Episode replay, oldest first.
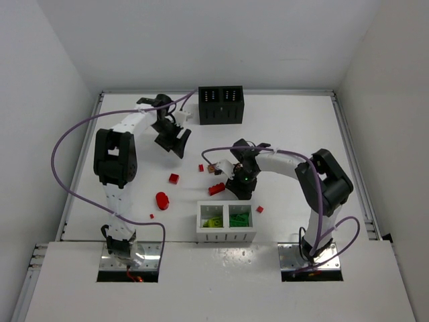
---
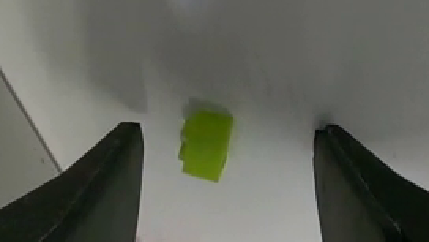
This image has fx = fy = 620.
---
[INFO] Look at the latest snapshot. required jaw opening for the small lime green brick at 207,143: 12 mm
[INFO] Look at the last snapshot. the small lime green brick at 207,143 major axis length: 17 mm
